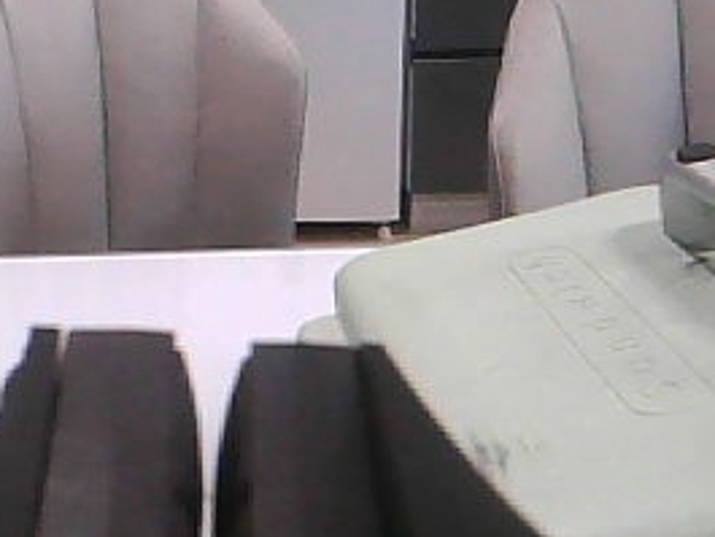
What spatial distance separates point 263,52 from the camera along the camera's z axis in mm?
1689

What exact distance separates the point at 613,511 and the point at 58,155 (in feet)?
4.582

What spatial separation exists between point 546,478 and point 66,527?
1.057ft

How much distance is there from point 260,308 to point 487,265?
11.97 inches

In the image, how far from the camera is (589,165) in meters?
1.413

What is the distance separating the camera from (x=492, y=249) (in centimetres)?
55.7

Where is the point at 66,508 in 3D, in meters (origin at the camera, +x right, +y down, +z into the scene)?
(-0.019, 0.016, 0.089)

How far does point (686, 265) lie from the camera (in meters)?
0.509

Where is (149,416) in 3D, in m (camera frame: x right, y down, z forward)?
(-0.016, 0.011, 0.101)

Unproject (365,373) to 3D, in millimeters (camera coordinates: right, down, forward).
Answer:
(1, 8, 109)

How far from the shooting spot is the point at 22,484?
8.9 centimetres

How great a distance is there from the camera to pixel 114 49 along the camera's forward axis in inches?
67.65

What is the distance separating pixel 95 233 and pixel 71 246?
38 mm

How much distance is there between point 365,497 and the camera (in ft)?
0.316

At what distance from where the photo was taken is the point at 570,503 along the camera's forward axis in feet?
1.266

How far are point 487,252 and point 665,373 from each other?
130 mm

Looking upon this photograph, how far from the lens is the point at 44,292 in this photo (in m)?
0.839

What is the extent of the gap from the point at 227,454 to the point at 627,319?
390mm
